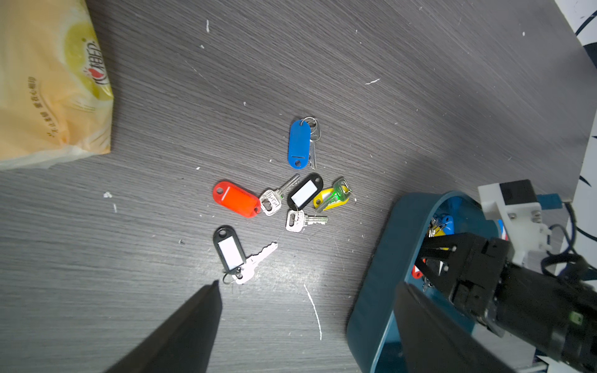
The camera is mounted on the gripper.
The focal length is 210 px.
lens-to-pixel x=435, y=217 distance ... 31.3 cm.
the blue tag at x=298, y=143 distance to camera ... 22.3 cm.
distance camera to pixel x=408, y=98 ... 28.4 cm.
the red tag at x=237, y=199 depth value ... 20.7 cm.
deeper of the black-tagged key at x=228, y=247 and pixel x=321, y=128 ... Pixel x=321, y=128.
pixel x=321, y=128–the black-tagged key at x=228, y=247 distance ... 15.5 cm.
